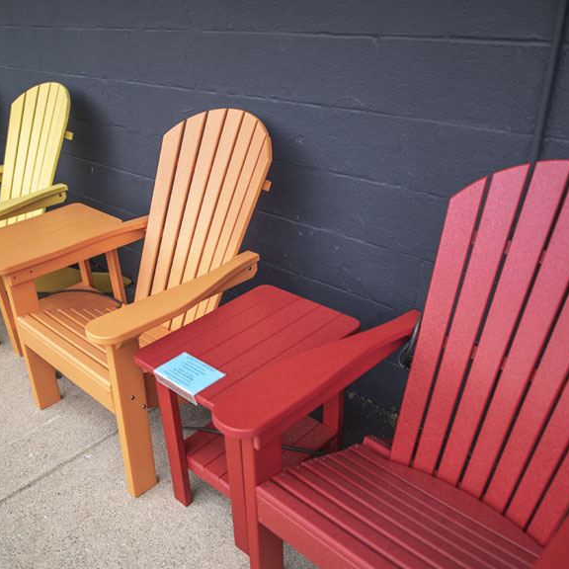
Measured from the camera, the closer of the orange adirondack chair at (x=166, y=276) and the chair backrest at (x=542, y=331) is the chair backrest.
In the real world, the longest dimension of the orange adirondack chair at (x=166, y=276) is about 1.0 metres.
